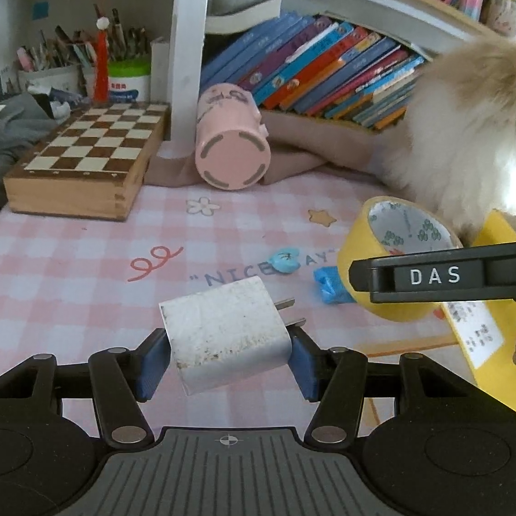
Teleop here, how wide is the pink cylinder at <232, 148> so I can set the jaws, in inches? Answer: About 3 in.
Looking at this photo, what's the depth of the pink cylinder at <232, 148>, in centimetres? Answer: Around 37 cm.
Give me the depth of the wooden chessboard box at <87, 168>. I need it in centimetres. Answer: It's about 32 cm away.
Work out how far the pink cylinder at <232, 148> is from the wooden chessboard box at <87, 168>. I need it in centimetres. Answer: They're about 16 cm apart.
